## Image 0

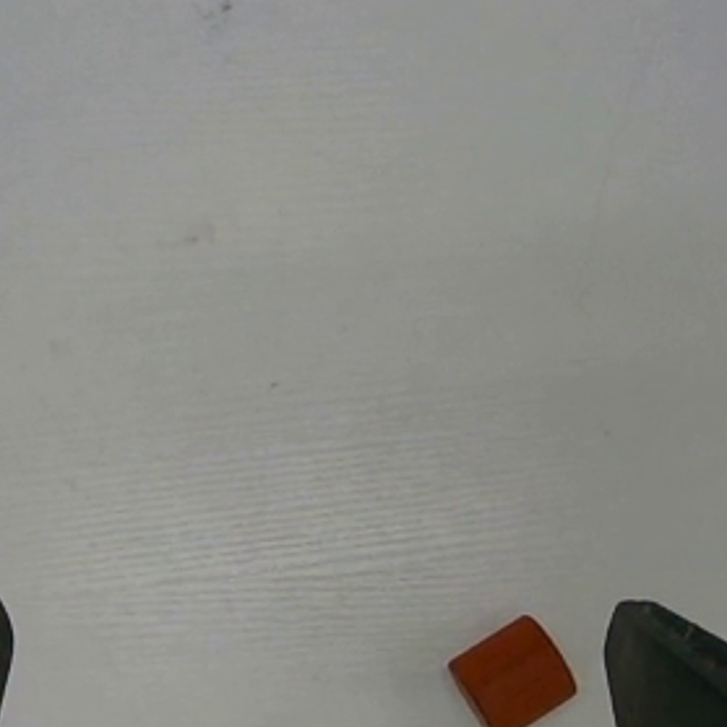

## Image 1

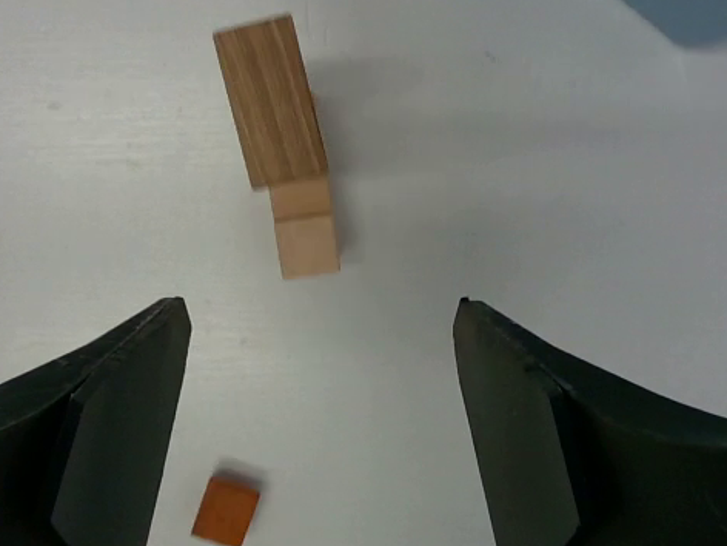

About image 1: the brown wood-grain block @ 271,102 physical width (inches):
1.2
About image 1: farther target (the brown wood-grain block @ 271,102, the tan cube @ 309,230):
tan cube
